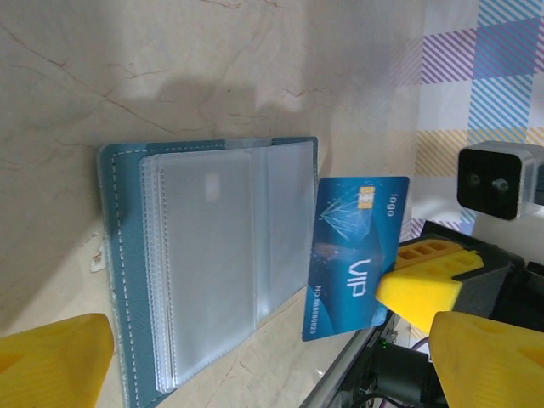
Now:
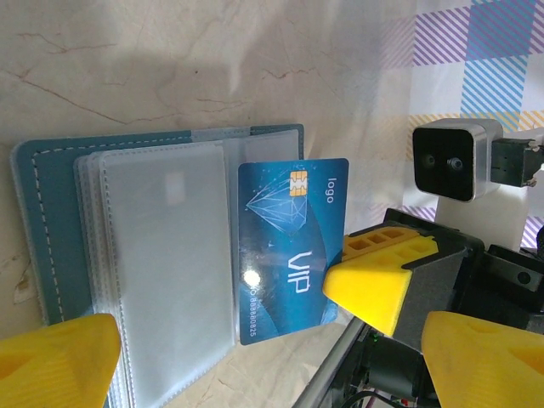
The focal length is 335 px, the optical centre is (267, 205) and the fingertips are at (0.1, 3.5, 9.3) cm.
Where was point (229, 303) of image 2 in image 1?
[252, 289]
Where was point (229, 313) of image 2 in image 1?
[252, 298]
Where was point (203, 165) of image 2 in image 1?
[234, 168]
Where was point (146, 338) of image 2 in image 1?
[186, 311]
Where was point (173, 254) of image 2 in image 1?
[210, 242]
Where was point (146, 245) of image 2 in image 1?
[189, 232]
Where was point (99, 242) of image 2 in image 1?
[155, 227]
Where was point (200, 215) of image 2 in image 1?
[231, 211]
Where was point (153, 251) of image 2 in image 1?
[194, 238]
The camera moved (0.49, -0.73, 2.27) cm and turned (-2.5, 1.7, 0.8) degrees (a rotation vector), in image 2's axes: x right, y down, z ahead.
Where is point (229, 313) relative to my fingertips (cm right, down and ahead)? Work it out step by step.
In image 1: (252, 298)
Lens distortion: small
Corrected for the turn = (252, 298) rotated by (2.5, -1.7, -0.8) degrees = (243, 283)
Parallax in y = 283 - 313 = -30 px
Pixels from centre = 283 - 205 = 78 px
Depth = (focal length * move down - pixels from centre * move ahead) / parallax = (335 * (-0.73) - 78 * 2.27) / (-30) = (-244.55 - 177.06) / (-30) = -421.61 / (-30) = 14.1 cm
Right of the camera = (x - centre x) * depth / focal length = (229 - 267) * 14.1 / 335 = -1.6 cm
Down from the camera = (y - centre y) * depth / focal length = (313 - 205) * 14.1 / 335 = 4.5 cm
From the fingertips = (right, down, depth) - fingertips = (-1.6, 4.5, 14.1) - (0.1, 3.5, 9.3) = (-1.7, 1.0, 4.8) cm
Between the fingers? no
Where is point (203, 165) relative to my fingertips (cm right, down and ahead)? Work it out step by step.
In image 1: (234, 168)
Lens distortion: small
Corrected for the turn = (234, 168) rotated by (2.5, -1.7, -0.8) degrees = (223, 154)
Parallax in x = 223 - 203 = 20 px
Pixels from centre = 223 - 267 = -44 px
Depth = (focal length * move right - pixels from centre * move ahead) / parallax = (335 * 0.49 - (-44) * 2.27) / 20 = (164.15 - (-99.88)) / 20 = 264.03 / 20 = 13.2 cm
Right of the camera = (x - centre x) * depth / focal length = (203 - 267) * 13.2 / 335 = -2.5 cm
Down from the camera = (y - centre y) * depth / focal length = (165 - 205) * 13.2 / 335 = -1.6 cm
From the fingertips = (right, down, depth) - fingertips = (-2.5, -1.6, 13.2) - (0.1, 3.5, 9.3) = (-2.6, -5.1, 3.9) cm
Between the fingers? no
